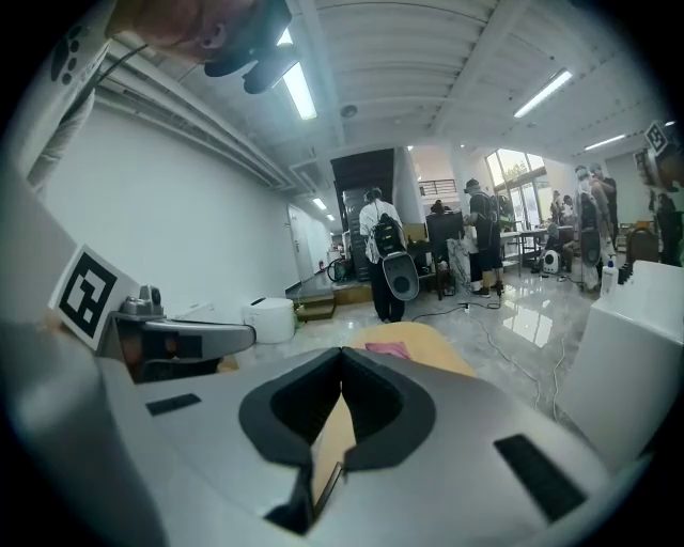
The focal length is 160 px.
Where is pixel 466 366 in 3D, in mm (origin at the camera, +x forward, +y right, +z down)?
(434, 440, 334)

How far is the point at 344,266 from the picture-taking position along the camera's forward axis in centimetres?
338.4

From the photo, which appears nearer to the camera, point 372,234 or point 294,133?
point 372,234

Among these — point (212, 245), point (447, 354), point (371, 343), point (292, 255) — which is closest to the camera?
point (447, 354)

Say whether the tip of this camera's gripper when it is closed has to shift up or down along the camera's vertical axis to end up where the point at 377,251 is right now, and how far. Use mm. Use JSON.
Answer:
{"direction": "up", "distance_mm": 263}

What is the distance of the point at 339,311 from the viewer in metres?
2.48

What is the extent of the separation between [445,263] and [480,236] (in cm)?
79.1

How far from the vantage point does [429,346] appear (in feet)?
1.99

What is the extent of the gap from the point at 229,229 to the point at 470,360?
2864mm

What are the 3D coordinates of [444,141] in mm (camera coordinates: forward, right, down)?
(2155, 1864, -2371)

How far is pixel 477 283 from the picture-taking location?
193.0 centimetres

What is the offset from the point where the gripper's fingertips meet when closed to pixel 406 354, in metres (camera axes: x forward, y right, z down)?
(0.483, 0.273, 0.282)

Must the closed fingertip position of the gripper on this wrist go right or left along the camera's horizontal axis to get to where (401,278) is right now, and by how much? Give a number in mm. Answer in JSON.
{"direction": "right", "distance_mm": 616}

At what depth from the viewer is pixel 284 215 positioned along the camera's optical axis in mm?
3541

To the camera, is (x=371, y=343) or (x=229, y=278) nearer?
(x=371, y=343)

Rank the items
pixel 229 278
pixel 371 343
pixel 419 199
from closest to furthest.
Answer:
pixel 371 343, pixel 229 278, pixel 419 199

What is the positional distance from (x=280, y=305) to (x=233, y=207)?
59.93 inches

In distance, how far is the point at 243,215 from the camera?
2.13 metres

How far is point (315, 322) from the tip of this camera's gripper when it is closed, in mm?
2251

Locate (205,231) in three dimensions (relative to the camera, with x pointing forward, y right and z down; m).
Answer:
(1.458, -1.506, -0.454)

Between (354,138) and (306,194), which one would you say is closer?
(354,138)

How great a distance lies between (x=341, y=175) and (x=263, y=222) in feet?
5.98

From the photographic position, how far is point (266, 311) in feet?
5.54

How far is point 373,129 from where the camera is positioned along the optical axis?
2.13 metres

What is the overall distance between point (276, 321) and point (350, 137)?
2.97 metres

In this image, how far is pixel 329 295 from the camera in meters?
2.70

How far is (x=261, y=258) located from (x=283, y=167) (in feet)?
5.71
